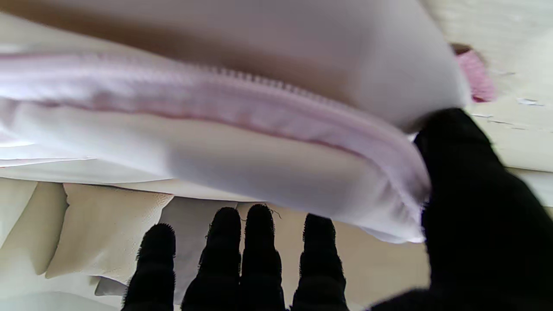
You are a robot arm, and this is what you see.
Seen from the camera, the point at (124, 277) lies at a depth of 47.3 cm.
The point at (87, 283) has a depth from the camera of 48.2 cm.
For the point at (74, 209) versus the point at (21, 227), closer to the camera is the point at (21, 227).
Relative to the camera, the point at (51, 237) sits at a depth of 50.0 cm.
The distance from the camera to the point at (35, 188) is 48.8 cm.
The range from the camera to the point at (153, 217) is 51.0 cm.
